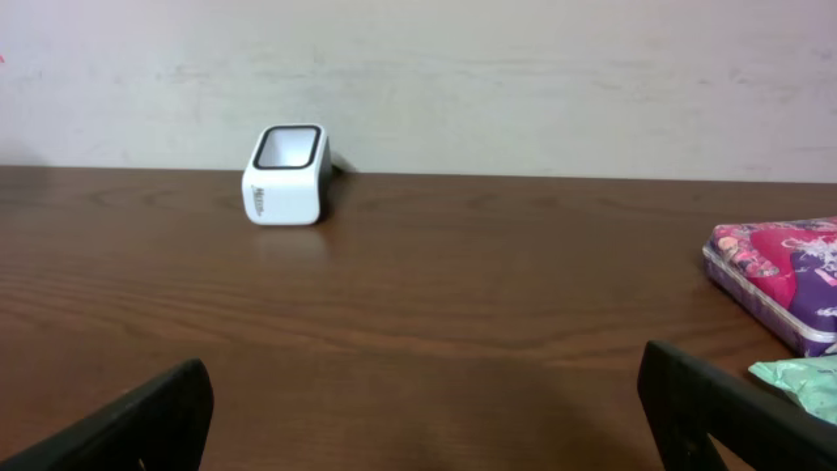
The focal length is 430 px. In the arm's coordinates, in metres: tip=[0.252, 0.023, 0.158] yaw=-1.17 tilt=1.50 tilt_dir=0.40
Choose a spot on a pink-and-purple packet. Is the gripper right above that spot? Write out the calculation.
Pink-and-purple packet: pixel (768, 259)
Spot straight below the gripper: below the picture
Gap right in the picture ~ 0.275 m
Gap up in the picture ~ 0.217 m
Picture right, in the arm's axes = (cos(yaw), sin(yaw)) = (cos(-1.17), sin(-1.17)) = (0.390, -0.921)
Picture up, in the arm's axes = (-sin(yaw), cos(yaw)) = (0.921, 0.390)
Move = gap right * picture right + gap up * picture up = 0.275 * (0.390, -0.921) + 0.217 * (0.921, 0.390) = (0.307, -0.169) m
Goal = tip + move = (0.252, 0.023) + (0.307, -0.169) = (0.559, -0.146) m
Distance to move = sqrt(0.307**2 + (-0.169)**2) = 0.350 m
Lined up (within 0.02 m)? 0.350 >= 0.02, so no
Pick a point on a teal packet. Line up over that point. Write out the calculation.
Teal packet: pixel (803, 377)
Spot straight below the gripper: below the picture
Gap right in the picture ~ 0.247 m
Gap up in the picture ~ 0.129 m
Picture right, in the arm's axes = (cos(yaw), sin(yaw)) = (cos(-1.17), sin(-1.17)) = (0.390, -0.921)
Picture up, in the arm's axes = (-sin(yaw), cos(yaw)) = (0.921, 0.390)
Move = gap right * picture right + gap up * picture up = 0.247 * (0.390, -0.921) + 0.129 * (0.921, 0.390) = (0.215, -0.177) m
Goal = tip + move = (0.252, 0.023) + (0.215, -0.177) = (0.467, -0.154) m
Distance to move = sqrt(0.215**2 + (-0.177)**2) = 0.278 m
Already lined up (within 0.02 m)? 0.278 >= 0.02, so no
